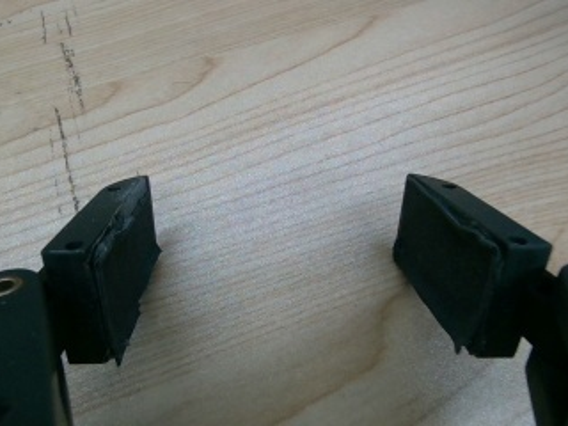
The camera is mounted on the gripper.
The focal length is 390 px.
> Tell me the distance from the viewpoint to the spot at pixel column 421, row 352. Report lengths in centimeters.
It's roughly 10.4 centimeters from the lens.
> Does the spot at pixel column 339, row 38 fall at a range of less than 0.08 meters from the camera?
nope
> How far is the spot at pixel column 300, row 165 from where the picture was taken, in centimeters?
Roughly 12.6 centimeters from the viewpoint.
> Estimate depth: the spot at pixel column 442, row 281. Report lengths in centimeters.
8.4 centimeters or so.
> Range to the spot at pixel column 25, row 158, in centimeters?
About 11.8 centimeters.
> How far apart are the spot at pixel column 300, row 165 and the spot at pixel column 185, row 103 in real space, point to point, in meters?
Around 0.047 meters.
